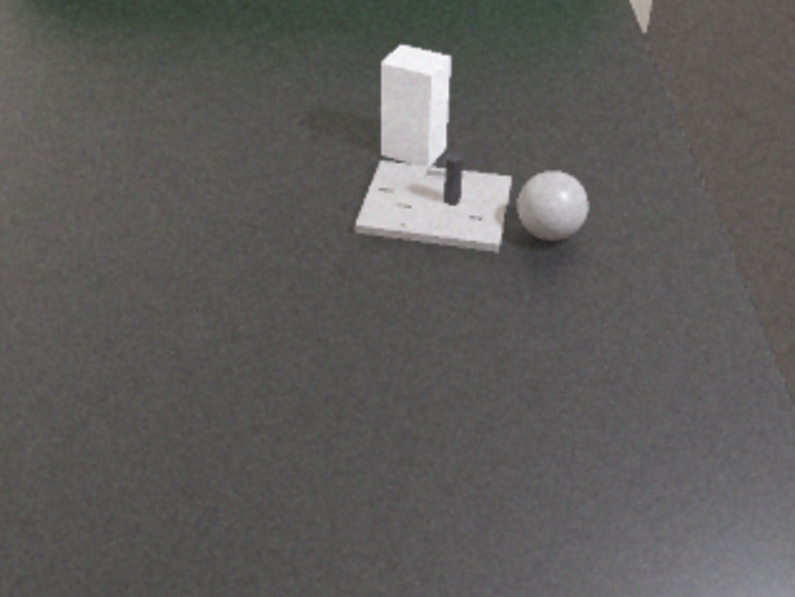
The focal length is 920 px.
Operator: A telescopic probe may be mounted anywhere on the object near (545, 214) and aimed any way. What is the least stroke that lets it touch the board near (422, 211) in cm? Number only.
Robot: 1.8
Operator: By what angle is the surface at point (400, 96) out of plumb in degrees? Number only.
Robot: 0
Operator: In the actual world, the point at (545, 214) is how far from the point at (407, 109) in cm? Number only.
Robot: 19.9
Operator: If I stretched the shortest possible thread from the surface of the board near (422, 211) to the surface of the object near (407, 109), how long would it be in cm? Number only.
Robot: 0.9
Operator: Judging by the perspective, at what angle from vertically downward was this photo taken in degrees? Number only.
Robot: 48
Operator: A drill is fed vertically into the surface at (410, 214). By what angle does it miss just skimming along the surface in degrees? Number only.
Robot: 89
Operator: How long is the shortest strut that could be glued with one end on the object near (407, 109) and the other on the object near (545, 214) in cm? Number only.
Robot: 12.7
